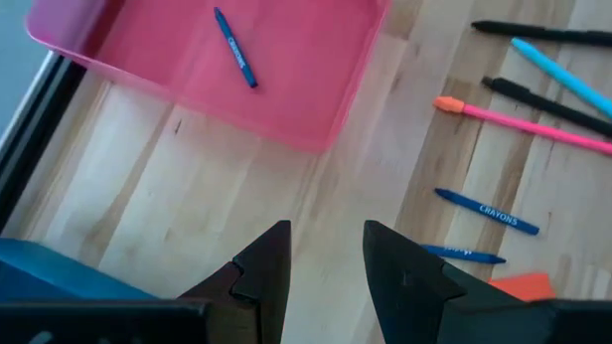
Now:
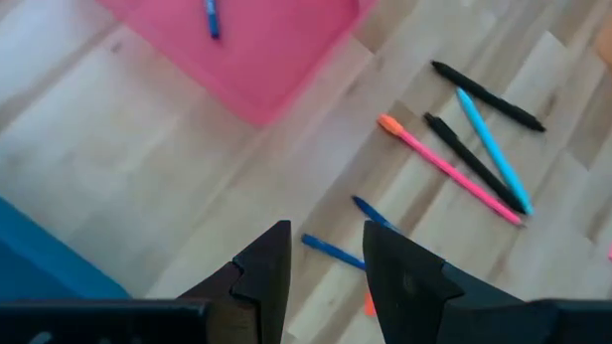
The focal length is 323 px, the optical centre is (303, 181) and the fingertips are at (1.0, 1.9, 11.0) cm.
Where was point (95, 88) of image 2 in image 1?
[172, 169]
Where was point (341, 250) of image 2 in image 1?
[441, 247]
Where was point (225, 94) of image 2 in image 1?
[279, 134]
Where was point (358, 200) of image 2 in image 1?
[441, 191]
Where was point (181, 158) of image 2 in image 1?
[259, 204]
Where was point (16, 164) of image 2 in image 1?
[133, 254]
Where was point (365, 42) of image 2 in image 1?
[393, 32]
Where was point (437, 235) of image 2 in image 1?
[543, 201]
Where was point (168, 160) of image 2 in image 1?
[249, 209]
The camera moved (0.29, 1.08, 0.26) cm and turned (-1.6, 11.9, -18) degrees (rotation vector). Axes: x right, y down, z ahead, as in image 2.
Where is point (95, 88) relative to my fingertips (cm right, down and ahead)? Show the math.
Same point in image 1: (172, 169)
Lens distortion: small
With the camera's turn undone = (172, 169) rotated by (1.6, -11.9, 18) degrees = (99, 102)
Parallax in y = 102 - 88 = 14 px
Pixels from centre = 102 - 181 = -79 px
Depth = (focal length * move down - pixels from centre * move ahead) / parallax = (323 * 1.08 - (-79) * 0.26) / 14 = (348.84 - (-20.54)) / 14 = 369.38 / 14 = 26.4 cm
Right of the camera ≈ -17.2 cm
Down from the camera ≈ -7.6 cm
From the fingertips = (right, down, depth) - fingertips = (-17.2, -7.6, 26.4) - (1.0, 1.9, 11.0) = (-18.2, -9.5, 15.4) cm
If I closed now, would that point be between the fingertips? no
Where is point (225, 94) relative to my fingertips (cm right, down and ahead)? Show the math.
Same point in image 1: (279, 134)
Lens distortion: small
With the camera's turn undone = (279, 134) rotated by (1.6, -11.9, 18) degrees = (228, 107)
Parallax in y = 107 - 94 = 13 px
Pixels from centre = 107 - 181 = -74 px
Depth = (focal length * move down - pixels from centre * move ahead) / parallax = (323 * 1.08 - (-74) * 0.26) / 13 = (348.84 - (-19.24)) / 13 = 368.08 / 13 = 28.3 cm
Right of the camera = (x - centre x) * depth / focal length = (225 - 303) * 28.3 / 323 = -6.8 cm
Down from the camera = (y - centre y) * depth / focal length = (94 - 181) * 28.3 / 323 = -7.6 cm
From the fingertips = (right, down, depth) - fingertips = (-6.8, -7.6, 28.3) - (1.0, 1.9, 11.0) = (-7.8, -9.5, 17.3) cm
If I closed now, would that point be between the fingertips? no
